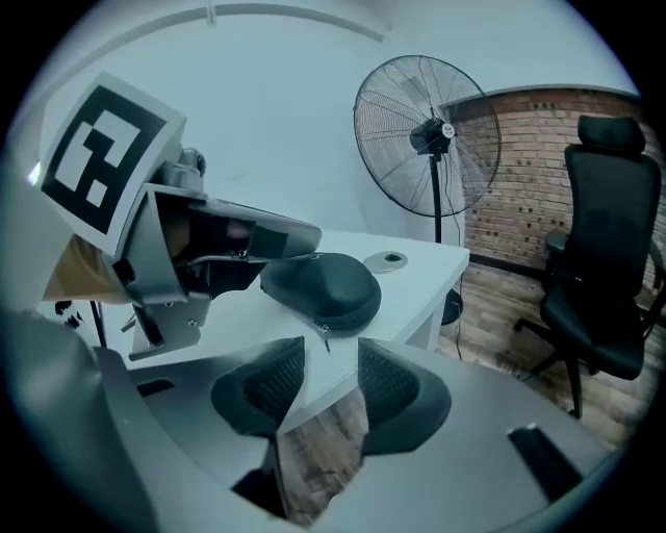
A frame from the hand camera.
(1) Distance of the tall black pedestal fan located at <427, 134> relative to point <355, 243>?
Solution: About 680 millimetres, straight-line.
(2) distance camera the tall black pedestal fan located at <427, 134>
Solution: Estimated at 521 millimetres.
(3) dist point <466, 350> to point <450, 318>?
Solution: About 236 millimetres, straight-line.
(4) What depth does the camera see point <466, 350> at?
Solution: About 723 millimetres from the camera.
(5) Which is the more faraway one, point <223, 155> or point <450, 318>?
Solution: Point <450, 318> is more distant.
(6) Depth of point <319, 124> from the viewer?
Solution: It's roughly 590 millimetres from the lens.
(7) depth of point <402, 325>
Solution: I'd say 132 millimetres.
